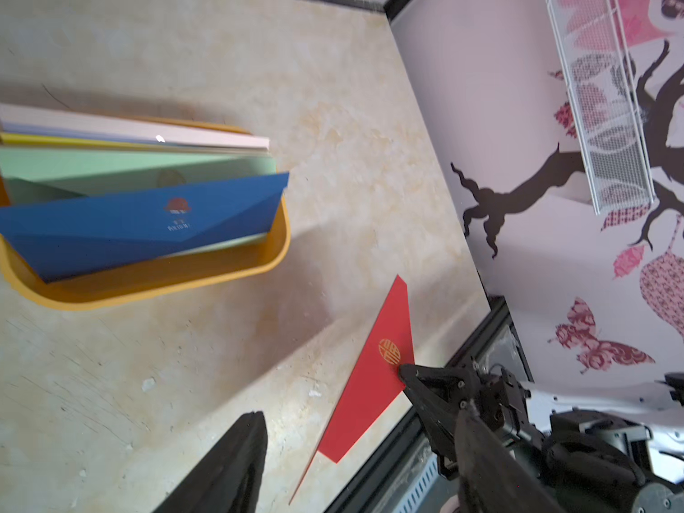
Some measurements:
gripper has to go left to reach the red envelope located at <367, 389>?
No
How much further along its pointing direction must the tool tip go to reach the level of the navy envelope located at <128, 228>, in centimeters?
17.6 cm
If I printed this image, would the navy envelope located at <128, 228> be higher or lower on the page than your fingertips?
Higher
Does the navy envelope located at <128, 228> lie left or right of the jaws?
Left
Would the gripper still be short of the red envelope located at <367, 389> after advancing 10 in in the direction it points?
No
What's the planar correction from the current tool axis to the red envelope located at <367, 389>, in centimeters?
Right by 1.2 cm / down by 12.3 cm
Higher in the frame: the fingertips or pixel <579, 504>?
The fingertips
